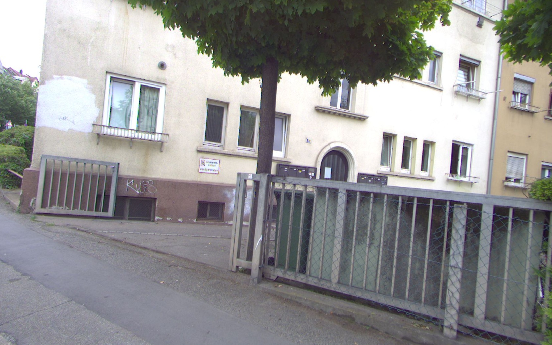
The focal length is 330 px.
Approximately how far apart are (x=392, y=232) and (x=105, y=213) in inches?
253

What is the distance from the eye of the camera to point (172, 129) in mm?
7707

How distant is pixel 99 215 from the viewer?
6917mm

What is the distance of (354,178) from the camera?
31.9 feet

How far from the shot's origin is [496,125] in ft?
40.1

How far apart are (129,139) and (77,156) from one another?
40.8 inches

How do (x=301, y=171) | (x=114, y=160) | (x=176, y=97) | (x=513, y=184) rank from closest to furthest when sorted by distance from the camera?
(x=114, y=160), (x=176, y=97), (x=301, y=171), (x=513, y=184)

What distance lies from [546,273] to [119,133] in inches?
293

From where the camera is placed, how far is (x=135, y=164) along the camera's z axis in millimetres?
7402

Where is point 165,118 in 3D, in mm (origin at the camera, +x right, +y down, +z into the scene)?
(-2524, -1182, 7655)

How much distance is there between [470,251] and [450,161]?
31.4 ft

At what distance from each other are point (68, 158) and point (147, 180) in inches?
60.8

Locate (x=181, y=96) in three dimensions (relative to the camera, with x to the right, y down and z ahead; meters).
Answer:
(-2.18, -1.70, 7.78)

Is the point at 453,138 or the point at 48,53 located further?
the point at 453,138

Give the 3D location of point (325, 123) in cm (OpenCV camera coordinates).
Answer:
(139, -133, 931)

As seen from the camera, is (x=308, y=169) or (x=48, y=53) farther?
(x=308, y=169)

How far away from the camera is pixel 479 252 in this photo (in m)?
2.87

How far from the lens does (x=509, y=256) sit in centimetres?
277

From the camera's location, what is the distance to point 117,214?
7.47 metres

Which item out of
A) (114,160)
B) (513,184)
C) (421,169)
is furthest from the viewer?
(513,184)

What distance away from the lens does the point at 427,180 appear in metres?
10.9

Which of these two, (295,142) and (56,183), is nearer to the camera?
(56,183)

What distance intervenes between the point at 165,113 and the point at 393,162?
6.92m
